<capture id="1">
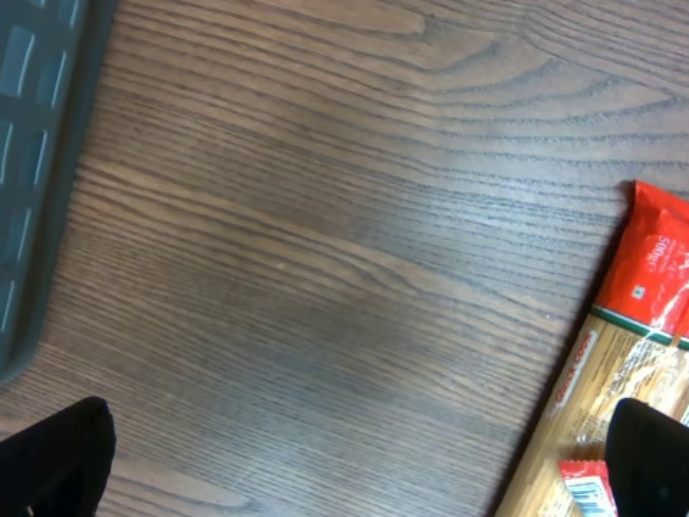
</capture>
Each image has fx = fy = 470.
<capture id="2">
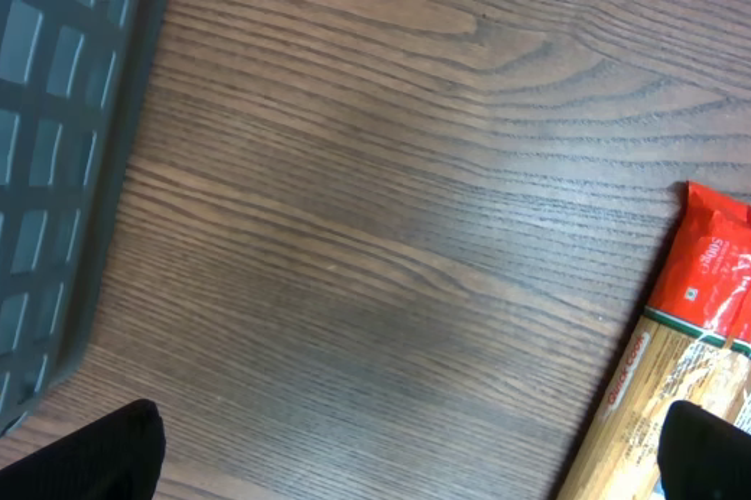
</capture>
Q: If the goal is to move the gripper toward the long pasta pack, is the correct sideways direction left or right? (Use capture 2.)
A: right
